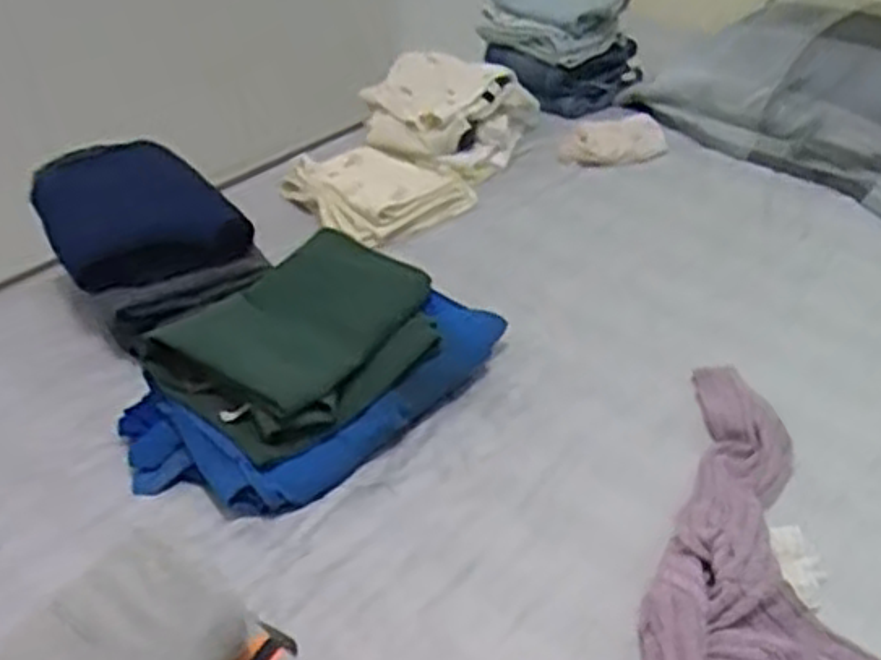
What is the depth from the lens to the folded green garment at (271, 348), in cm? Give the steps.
Edge pixels: (193, 411), (424, 273)
Real size across the view ~ 27.5 cm
Apparent size = sqrt((424 - 193)**2 + (411 - 273)**2) = 269 px
Focal length ~ 990 px
Depth = focal length * real size / apparent size = 990 * 27.5 / 269 = 101.2 cm
